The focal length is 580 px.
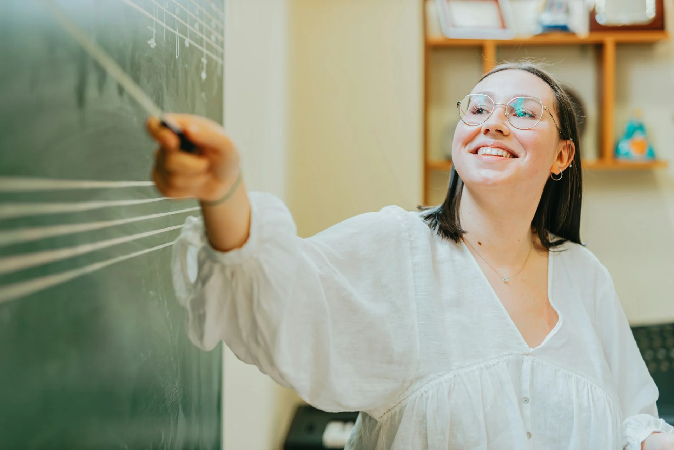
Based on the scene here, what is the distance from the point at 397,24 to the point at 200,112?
1905 millimetres

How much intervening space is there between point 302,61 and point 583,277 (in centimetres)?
176

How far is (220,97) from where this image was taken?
3.73 ft

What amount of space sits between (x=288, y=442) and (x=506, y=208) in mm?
1486

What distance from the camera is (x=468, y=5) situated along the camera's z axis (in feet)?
9.43

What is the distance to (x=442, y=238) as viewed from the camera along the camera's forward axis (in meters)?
1.22

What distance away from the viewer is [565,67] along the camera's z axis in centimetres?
299

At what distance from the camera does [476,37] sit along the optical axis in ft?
9.21

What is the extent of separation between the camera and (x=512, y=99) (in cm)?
122

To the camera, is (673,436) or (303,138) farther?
(303,138)

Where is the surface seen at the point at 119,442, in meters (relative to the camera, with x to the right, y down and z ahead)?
(-0.25, 0.25, 0.67)

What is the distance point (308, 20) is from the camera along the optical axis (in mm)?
2686

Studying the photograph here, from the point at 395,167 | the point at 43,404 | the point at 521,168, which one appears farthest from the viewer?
the point at 395,167

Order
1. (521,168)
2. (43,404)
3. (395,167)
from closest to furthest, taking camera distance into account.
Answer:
(43,404) → (521,168) → (395,167)

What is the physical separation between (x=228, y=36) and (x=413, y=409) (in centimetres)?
85

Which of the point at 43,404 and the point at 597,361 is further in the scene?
the point at 597,361

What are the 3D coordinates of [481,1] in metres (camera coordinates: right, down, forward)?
(0.72, -1.11, 2.88)

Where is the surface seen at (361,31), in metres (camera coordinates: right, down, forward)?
(0.11, -0.90, 2.68)

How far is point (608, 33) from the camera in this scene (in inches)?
112

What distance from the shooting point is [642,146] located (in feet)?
9.43

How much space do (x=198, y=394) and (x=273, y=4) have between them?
1.44 meters

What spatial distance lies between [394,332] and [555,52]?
7.95ft

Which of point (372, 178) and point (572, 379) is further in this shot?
point (372, 178)
